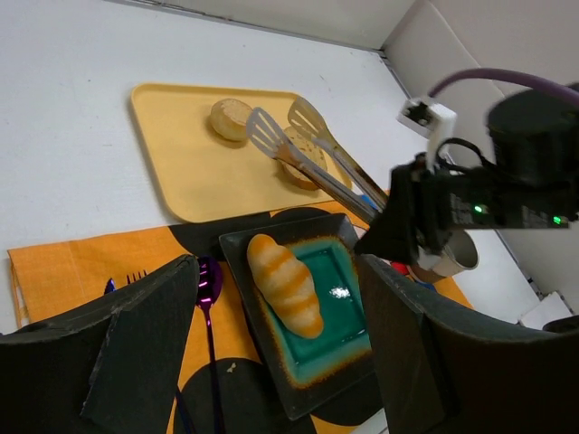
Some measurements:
What is the distance between the camera and the round bun located at (231, 118)? 48.0 cm
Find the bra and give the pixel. not in this picture
Give the pixel coordinates of a yellow tray. (181, 163)
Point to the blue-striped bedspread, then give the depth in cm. no blue-striped bedspread visible
Between the roll located at (285, 282) and the spot at (294, 84), which is nearer the lens? the roll located at (285, 282)
